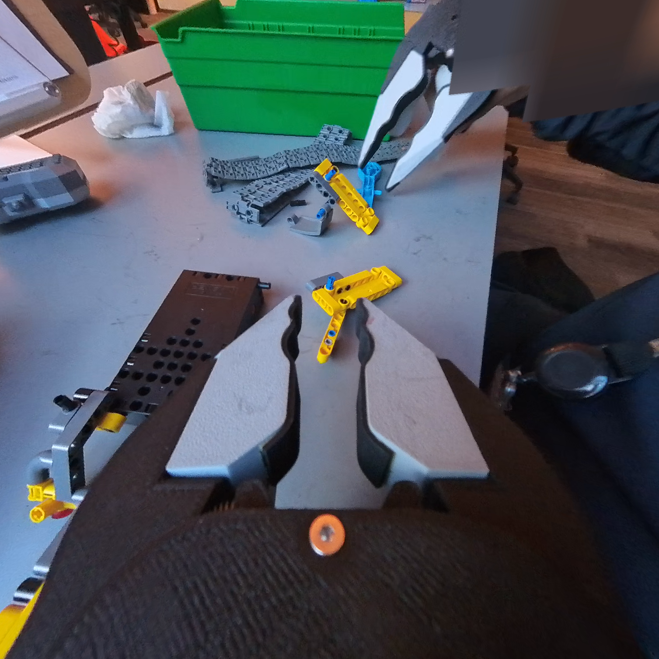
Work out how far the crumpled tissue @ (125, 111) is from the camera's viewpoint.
~14.6 in
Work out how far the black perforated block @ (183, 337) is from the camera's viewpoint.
~7.0 in
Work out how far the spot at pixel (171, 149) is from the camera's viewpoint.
~14.7 in
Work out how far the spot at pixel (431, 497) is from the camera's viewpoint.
~2.5 in
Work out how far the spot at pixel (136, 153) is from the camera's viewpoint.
~14.3 in
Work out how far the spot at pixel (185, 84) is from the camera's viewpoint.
~14.1 in
